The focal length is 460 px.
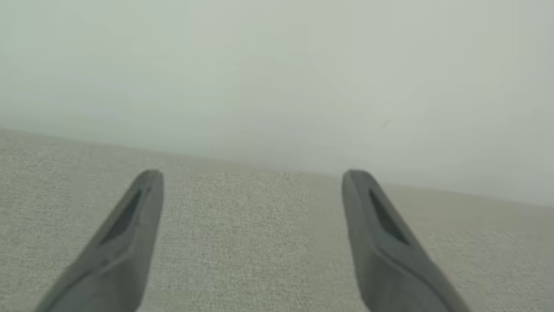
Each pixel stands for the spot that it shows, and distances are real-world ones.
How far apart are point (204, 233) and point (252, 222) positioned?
41 millimetres

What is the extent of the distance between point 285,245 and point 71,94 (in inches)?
12.63

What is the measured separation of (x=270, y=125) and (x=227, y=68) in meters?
0.092

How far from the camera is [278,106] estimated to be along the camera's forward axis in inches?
21.47

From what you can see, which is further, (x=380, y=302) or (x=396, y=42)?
(x=396, y=42)

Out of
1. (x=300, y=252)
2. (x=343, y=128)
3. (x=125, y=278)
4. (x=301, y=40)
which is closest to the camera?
(x=125, y=278)

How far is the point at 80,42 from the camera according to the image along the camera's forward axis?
0.461 meters

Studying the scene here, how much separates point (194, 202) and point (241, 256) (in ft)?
0.200

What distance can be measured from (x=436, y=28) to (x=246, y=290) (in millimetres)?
403

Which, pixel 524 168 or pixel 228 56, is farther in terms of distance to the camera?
pixel 524 168

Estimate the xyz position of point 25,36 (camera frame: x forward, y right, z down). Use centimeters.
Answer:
(44.7, -26.4, -12.5)

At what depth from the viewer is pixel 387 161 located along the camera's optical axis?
24.44 inches

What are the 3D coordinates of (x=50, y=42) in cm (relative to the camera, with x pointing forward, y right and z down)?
(45.5, -24.0, -12.0)

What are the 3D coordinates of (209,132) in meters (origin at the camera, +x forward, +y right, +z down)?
(0.546, -0.084, -0.028)

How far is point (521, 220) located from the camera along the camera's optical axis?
463 mm

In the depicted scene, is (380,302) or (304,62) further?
(304,62)

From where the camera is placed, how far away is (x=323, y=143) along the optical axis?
585 mm

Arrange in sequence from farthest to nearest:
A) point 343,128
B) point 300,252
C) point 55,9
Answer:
point 343,128, point 55,9, point 300,252

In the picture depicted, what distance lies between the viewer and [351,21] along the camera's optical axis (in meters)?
0.507

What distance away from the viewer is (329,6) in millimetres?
493

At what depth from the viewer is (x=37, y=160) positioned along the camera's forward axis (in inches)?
12.82

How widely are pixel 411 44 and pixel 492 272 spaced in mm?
283

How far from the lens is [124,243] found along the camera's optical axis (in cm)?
8.2
